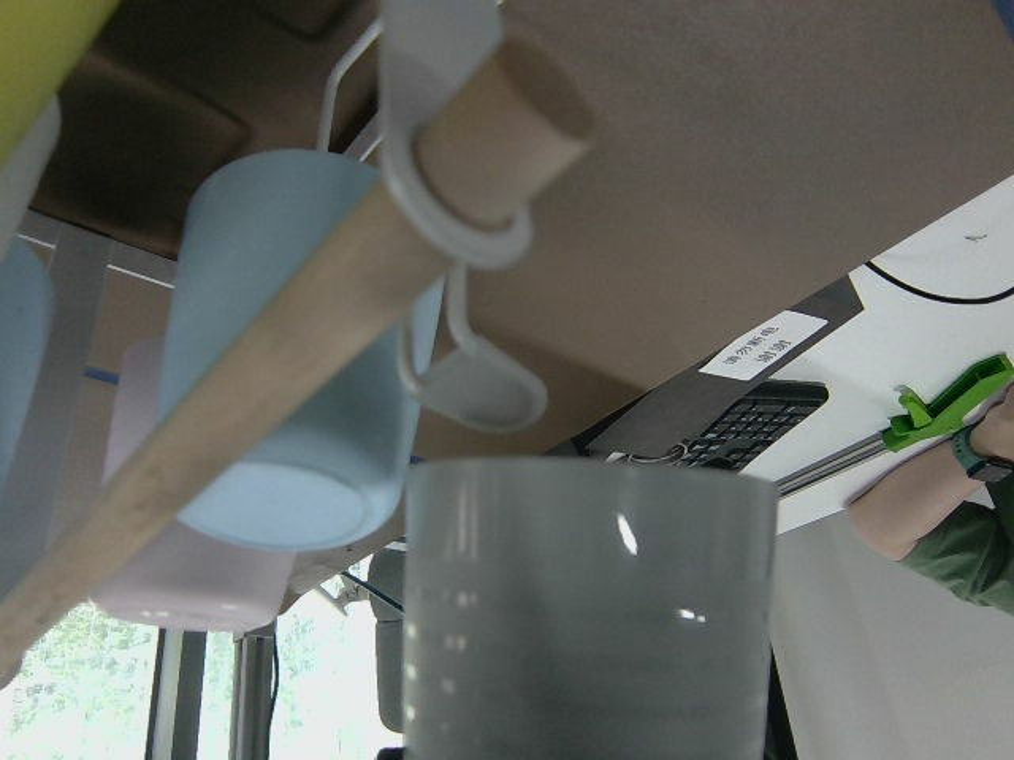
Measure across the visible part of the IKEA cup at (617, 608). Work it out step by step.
Actual size ~ 6.0 cm
Edges: (404, 608), (769, 608)
Size in the image = 769 - 404 = 365 px
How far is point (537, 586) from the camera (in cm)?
10.6
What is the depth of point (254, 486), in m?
0.16
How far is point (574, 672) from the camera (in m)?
0.10
